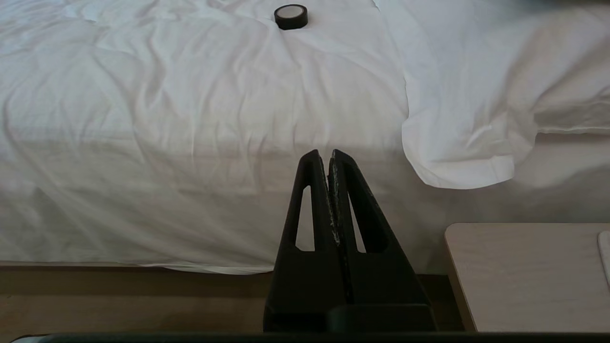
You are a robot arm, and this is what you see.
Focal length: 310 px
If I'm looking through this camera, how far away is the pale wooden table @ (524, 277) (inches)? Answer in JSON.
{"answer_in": 10.4}
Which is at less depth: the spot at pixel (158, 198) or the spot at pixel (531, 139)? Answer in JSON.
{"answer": "spot at pixel (531, 139)"}
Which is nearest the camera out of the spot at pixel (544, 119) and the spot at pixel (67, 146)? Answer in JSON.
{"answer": "spot at pixel (544, 119)"}
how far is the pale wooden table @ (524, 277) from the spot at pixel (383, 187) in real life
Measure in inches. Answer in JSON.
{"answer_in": 6.0}
